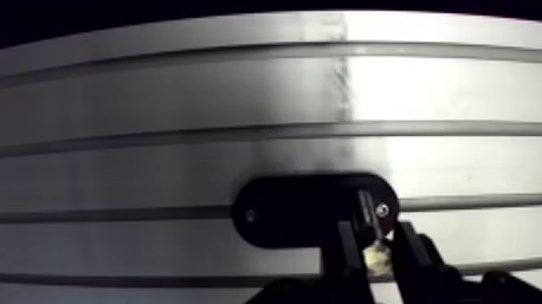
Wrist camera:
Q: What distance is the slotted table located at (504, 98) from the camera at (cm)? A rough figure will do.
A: 27 cm
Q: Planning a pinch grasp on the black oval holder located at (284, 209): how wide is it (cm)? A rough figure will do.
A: 5 cm
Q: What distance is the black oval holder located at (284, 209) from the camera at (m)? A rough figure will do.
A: 0.28 m
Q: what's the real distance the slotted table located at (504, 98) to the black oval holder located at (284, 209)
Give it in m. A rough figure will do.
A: 0.16 m
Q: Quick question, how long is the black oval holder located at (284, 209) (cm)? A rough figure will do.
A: 10 cm
